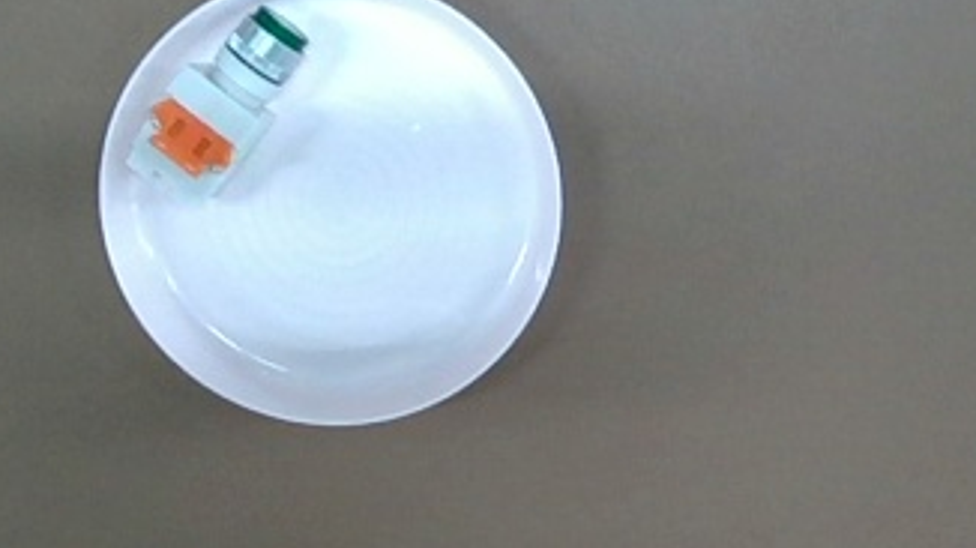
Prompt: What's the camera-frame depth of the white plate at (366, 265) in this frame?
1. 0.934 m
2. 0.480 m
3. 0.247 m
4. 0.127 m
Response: 2

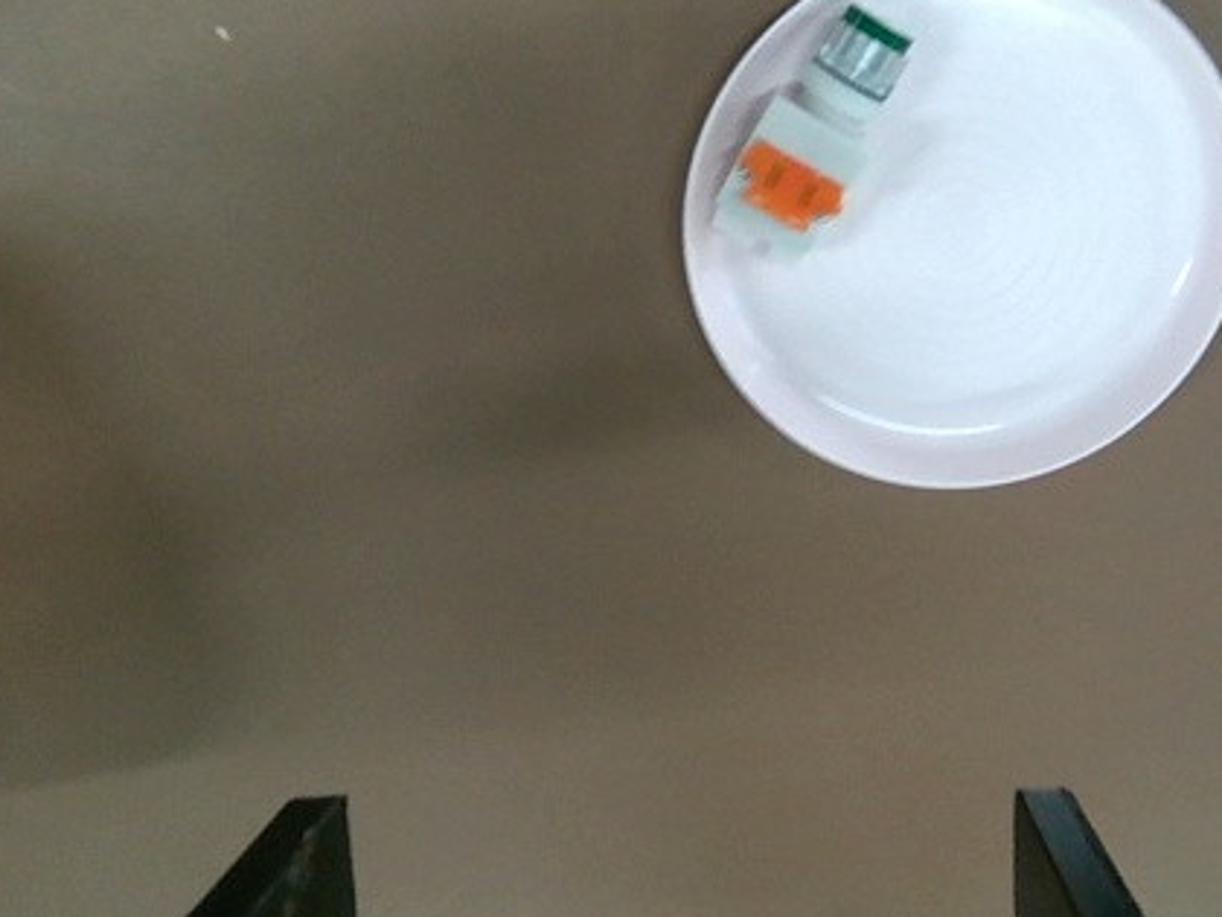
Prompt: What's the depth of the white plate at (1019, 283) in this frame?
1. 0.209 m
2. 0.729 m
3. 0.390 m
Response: 3

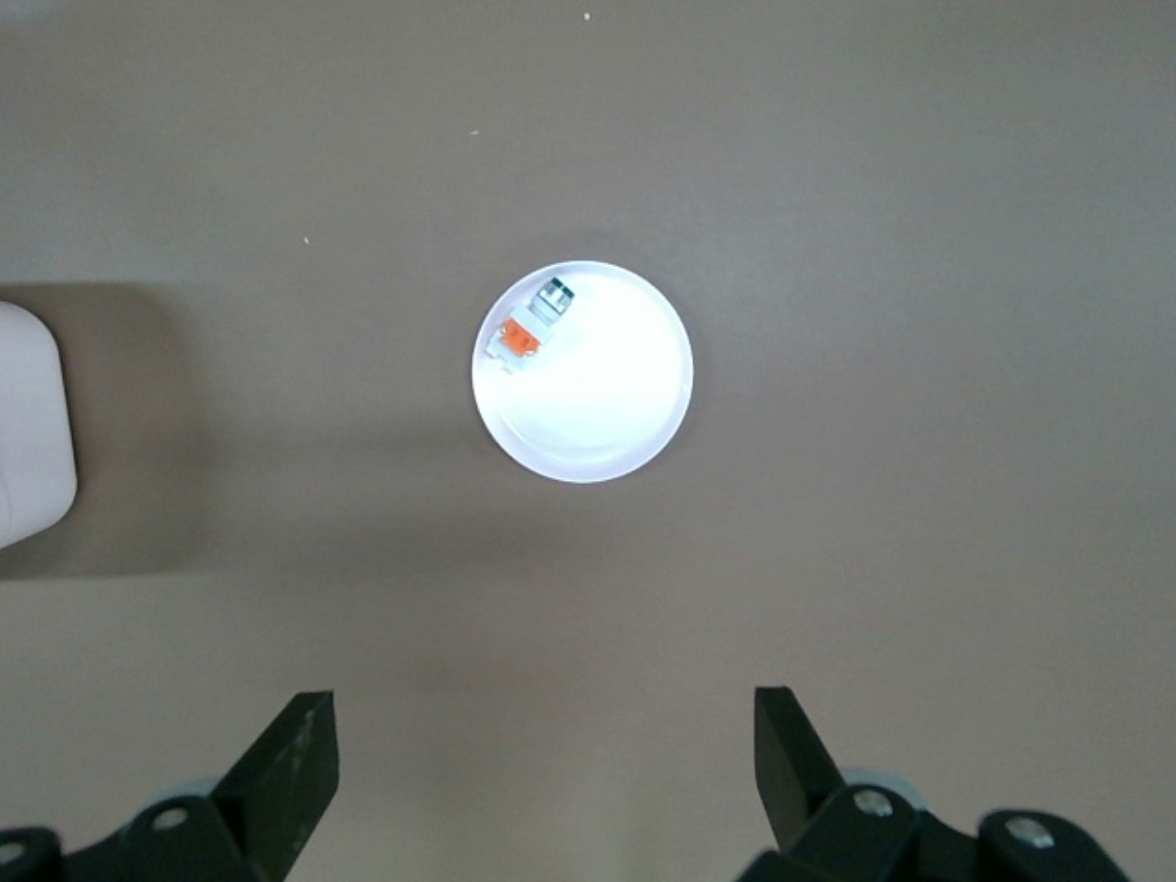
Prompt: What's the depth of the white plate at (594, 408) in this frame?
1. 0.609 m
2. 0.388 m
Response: 1

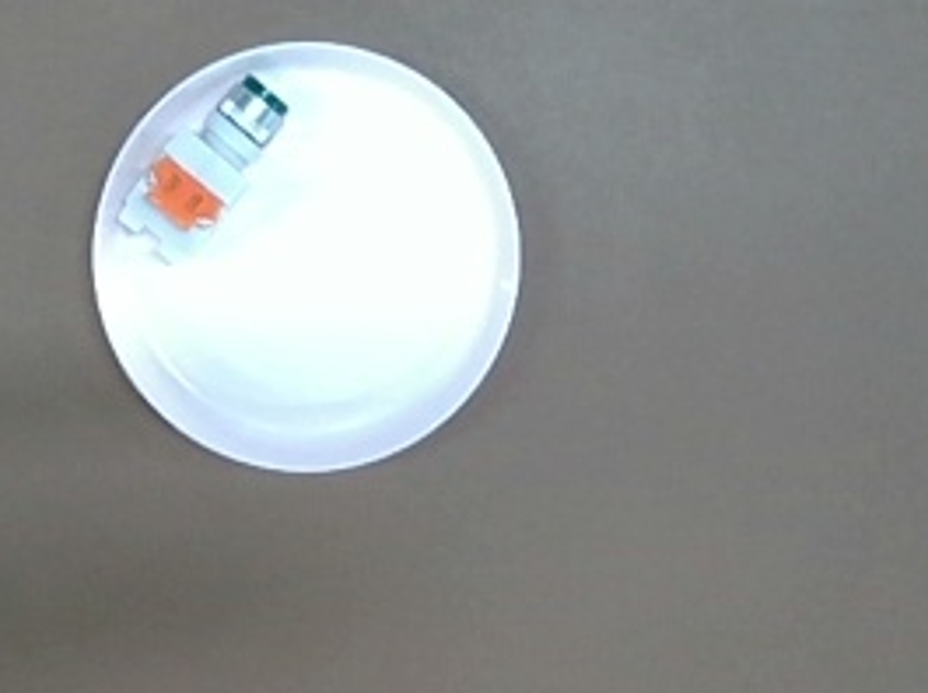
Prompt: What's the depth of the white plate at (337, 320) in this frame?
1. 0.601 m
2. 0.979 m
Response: 1

